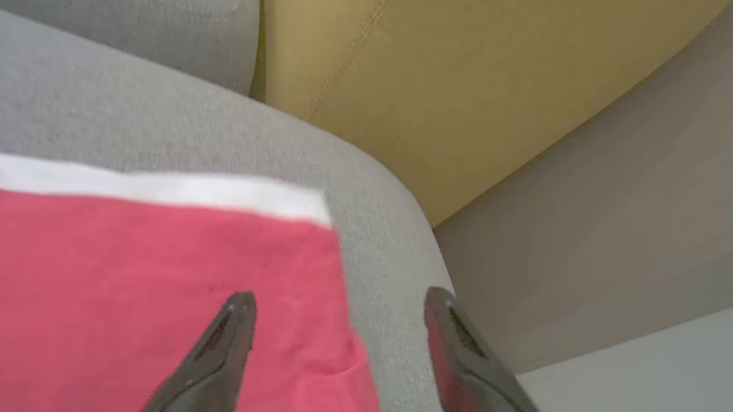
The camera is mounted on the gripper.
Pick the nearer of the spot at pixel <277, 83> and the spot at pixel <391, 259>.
spot at pixel <391, 259>
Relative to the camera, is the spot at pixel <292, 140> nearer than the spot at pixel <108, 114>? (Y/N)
N
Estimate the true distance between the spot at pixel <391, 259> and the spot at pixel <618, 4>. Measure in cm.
28.7
